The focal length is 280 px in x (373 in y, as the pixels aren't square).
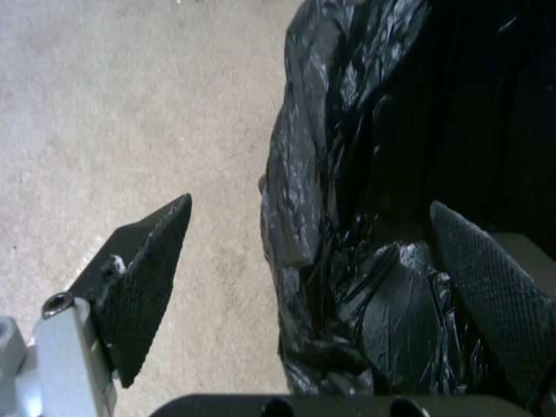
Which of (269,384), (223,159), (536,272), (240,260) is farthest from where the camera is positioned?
(223,159)

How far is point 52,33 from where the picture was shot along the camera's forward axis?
1.507 ft

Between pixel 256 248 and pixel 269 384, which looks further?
pixel 256 248

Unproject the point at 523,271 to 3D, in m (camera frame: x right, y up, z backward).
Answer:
(0.067, -0.012, -0.077)

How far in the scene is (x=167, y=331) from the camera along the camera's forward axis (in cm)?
31.9

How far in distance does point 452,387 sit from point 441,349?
29 millimetres

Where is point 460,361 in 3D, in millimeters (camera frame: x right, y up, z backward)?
(204, -123, -313)

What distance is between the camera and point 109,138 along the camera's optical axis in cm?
40.0

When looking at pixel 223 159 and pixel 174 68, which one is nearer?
pixel 223 159

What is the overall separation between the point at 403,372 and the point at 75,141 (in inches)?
18.81

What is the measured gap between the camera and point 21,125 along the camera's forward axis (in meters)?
0.40

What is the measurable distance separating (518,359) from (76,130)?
49.5 cm

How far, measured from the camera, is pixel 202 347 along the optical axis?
0.31m

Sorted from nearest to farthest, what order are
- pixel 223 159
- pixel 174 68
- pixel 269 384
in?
pixel 269 384
pixel 223 159
pixel 174 68

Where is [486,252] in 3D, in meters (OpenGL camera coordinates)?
(0.066, -0.009, -0.089)

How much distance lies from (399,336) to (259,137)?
259 millimetres

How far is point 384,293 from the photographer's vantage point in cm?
33.6

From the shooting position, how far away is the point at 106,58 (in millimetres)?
445

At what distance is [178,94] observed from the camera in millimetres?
425

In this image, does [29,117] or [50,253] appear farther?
[29,117]

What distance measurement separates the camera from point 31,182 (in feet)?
1.23

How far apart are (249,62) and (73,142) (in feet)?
0.88

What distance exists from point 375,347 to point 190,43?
0.43m
